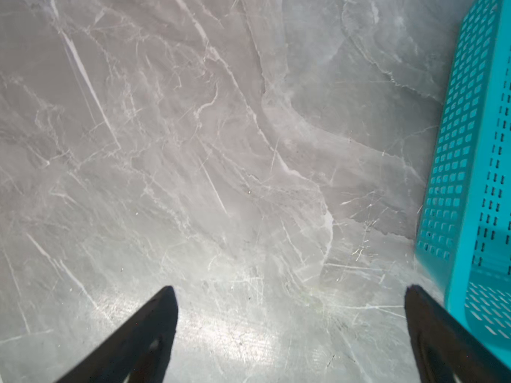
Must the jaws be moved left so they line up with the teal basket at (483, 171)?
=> no
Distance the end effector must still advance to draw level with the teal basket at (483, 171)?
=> Looks like 9.2 centimeters.
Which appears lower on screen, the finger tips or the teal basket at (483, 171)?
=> In the picture, the finger tips appear lower than the teal basket at (483, 171).
